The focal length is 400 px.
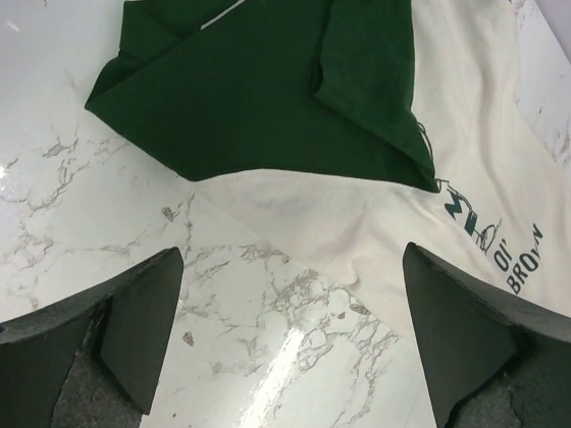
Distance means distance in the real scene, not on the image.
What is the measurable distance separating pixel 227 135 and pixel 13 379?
0.218 m

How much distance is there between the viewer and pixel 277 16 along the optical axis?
0.279 meters

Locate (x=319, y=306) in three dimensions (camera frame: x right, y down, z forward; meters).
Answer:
(0.027, 0.073, 0.318)

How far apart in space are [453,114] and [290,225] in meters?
0.196

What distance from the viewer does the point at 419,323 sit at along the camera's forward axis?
130 mm

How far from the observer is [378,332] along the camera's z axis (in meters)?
0.350

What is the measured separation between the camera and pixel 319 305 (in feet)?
1.044

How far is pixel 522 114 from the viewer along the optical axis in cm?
43.9

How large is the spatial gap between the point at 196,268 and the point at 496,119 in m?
0.312

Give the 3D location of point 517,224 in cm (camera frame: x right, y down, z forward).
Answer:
(26.1, 1.2, 44.0)

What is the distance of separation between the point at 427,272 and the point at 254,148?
0.178 meters

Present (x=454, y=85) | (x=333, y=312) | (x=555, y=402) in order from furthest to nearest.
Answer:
(x=454, y=85), (x=333, y=312), (x=555, y=402)

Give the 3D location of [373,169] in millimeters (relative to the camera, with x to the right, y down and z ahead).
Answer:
(72, -36, 325)

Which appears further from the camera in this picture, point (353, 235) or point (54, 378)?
point (353, 235)

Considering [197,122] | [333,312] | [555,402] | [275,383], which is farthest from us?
[333,312]

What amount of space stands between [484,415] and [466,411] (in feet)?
0.034

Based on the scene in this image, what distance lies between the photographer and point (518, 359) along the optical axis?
0.072 metres

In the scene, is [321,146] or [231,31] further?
[321,146]

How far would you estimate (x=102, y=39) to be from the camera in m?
0.233

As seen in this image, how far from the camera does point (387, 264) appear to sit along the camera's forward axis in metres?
0.347

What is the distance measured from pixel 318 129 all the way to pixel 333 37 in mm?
74

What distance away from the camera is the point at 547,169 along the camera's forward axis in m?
0.460
